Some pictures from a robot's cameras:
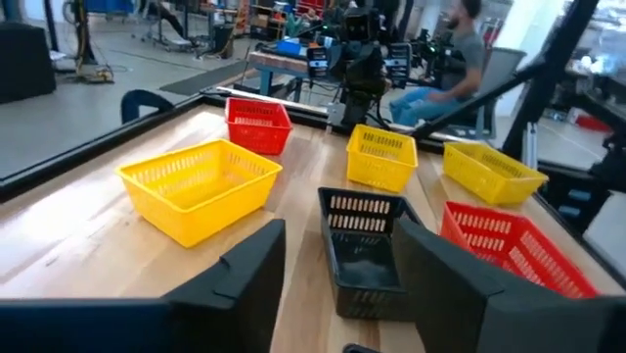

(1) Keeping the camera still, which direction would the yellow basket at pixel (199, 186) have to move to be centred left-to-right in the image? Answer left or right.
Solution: right
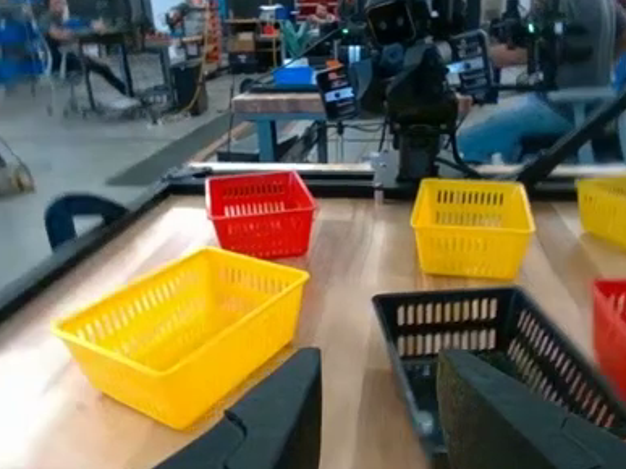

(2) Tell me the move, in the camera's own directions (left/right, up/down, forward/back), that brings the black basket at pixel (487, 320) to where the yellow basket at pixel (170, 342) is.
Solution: left by 0.249 m, then down by 0.019 m, then forward by 0.031 m
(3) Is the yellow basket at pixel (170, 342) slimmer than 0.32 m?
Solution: yep
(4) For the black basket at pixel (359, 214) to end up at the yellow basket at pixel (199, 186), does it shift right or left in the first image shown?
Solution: left
